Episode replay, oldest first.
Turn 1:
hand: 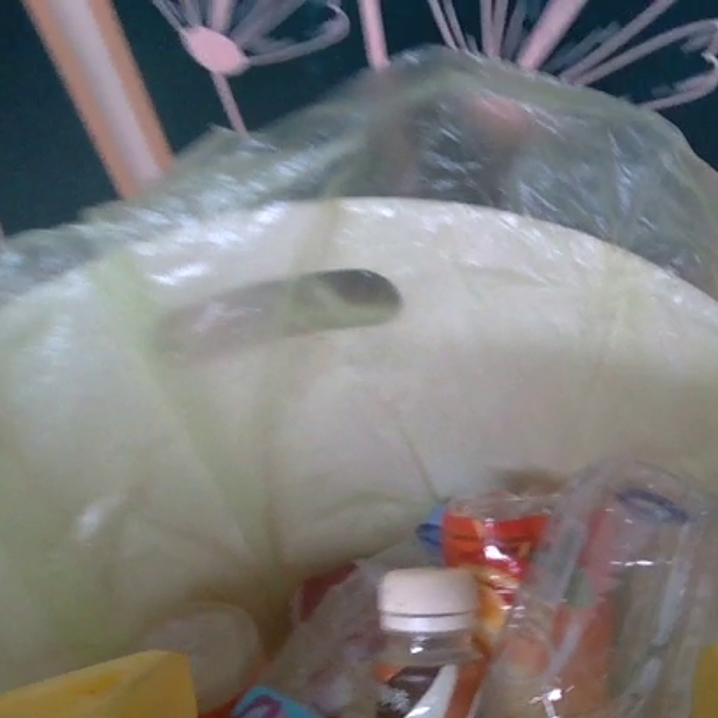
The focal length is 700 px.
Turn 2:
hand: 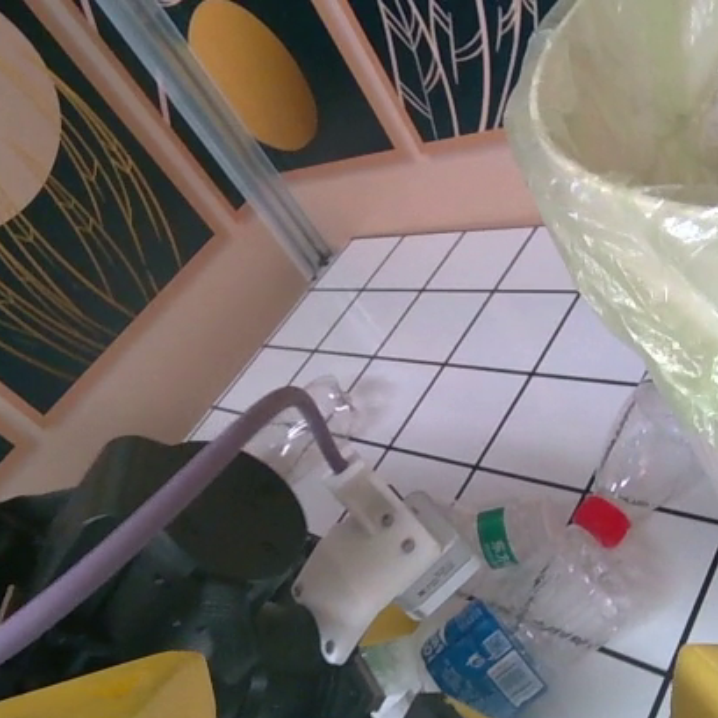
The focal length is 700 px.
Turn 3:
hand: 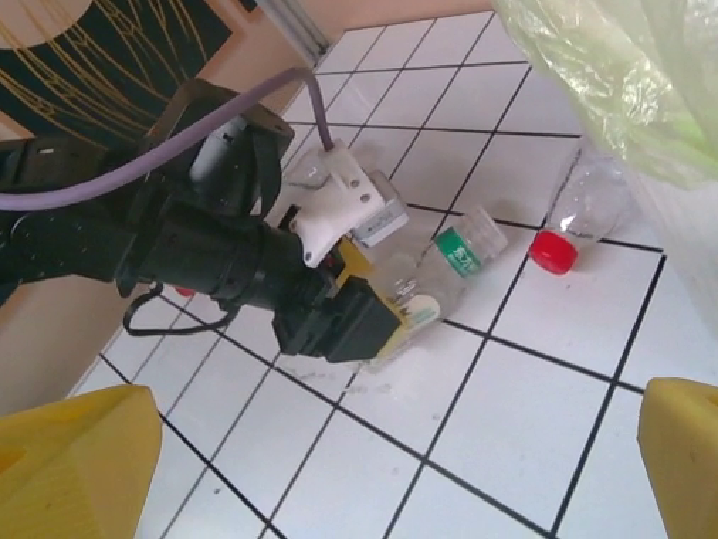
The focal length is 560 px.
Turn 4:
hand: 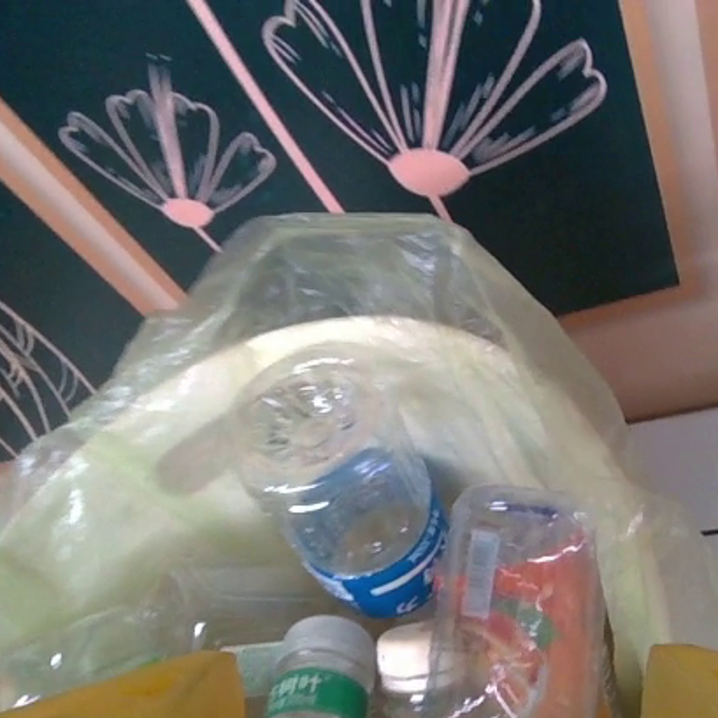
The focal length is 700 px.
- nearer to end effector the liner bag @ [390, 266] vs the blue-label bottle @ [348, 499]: the liner bag
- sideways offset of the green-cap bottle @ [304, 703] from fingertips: 1.9 inches left
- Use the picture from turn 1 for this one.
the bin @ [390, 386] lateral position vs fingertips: 0.7 inches left
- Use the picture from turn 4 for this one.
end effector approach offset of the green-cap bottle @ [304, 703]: 4.5 inches
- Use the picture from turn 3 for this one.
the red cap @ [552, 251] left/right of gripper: right
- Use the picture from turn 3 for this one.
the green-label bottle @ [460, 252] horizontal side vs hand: right
